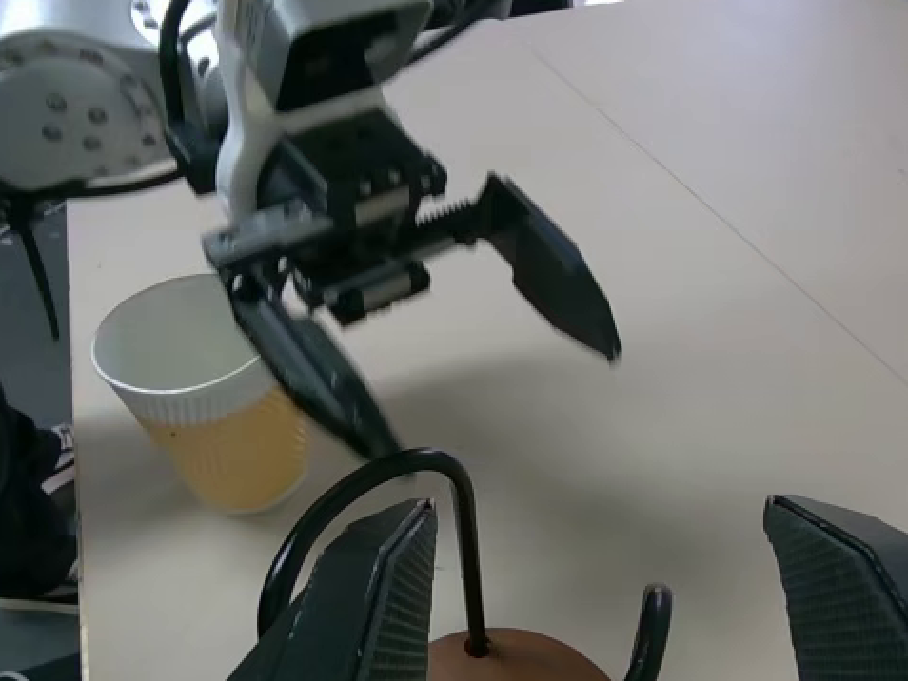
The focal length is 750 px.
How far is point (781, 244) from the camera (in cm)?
45.9
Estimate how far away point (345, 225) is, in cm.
21.9
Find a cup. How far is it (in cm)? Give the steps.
Location: (170, 349)
Edges: (137, 293), (269, 507)
Size in the image = √((269 - 137)² + (507 - 293)²) = 251 px
Actual size ≈ 9.9 cm
Depth = focal length × actual size / size in the image = 750 × 9.9 / 251 = 29.6 cm
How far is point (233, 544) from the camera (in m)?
0.324
